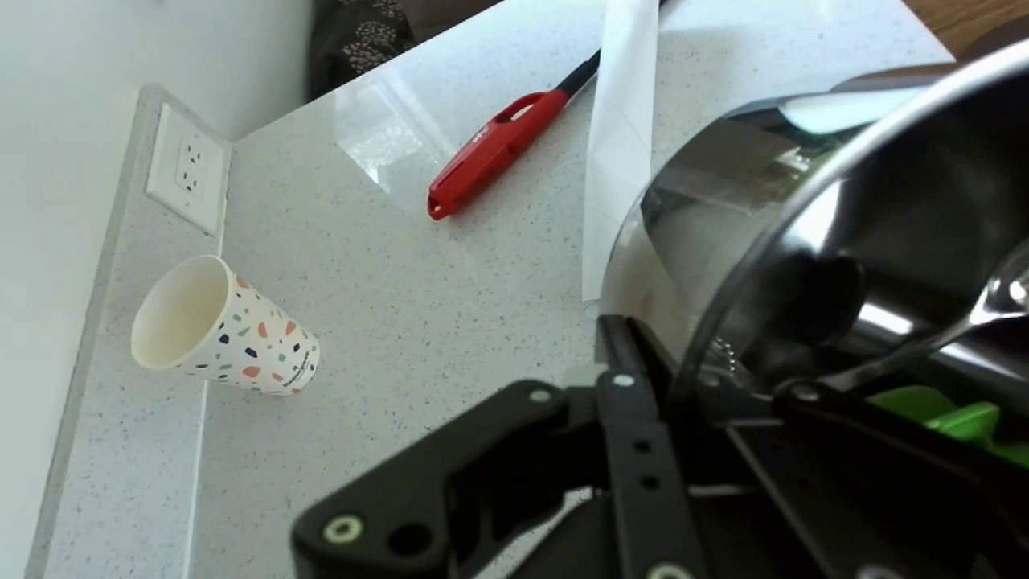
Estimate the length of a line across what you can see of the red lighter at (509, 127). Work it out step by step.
True size ≈ 4.2 cm
Edge pixels: (496, 114), (529, 147)
Apparent size = √((529 - 496)² + (147 - 114)²) = 47 px
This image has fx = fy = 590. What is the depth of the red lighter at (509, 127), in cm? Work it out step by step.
Depth = focal length · true size / apparent size = 590 · 4.2 / 47 = 52.7 cm
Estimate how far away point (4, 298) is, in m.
0.430
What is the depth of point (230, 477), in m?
0.489
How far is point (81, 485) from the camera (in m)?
0.416
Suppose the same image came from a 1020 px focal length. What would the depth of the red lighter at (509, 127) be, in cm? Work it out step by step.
Depth = focal length · true size / apparent size = 1020 · 4.2 / 47 = 91.1 cm
